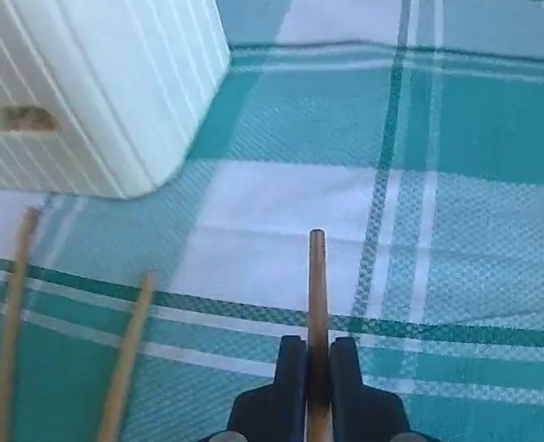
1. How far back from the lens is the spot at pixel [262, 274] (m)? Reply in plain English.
Somewhere near 0.196m.
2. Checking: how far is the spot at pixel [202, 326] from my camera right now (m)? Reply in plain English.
Somewhere near 0.187m.
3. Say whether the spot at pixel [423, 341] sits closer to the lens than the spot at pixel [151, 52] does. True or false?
True
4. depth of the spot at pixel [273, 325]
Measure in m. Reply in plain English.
Looks like 0.182m.
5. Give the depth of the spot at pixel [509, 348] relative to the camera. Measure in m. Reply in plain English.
0.157m from the camera.
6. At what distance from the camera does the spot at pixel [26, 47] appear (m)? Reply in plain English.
I'd say 0.153m.
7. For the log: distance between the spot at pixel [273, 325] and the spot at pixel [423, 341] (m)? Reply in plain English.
That's roughly 0.057m.
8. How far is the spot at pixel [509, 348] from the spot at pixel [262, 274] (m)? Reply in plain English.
The distance is about 0.102m.
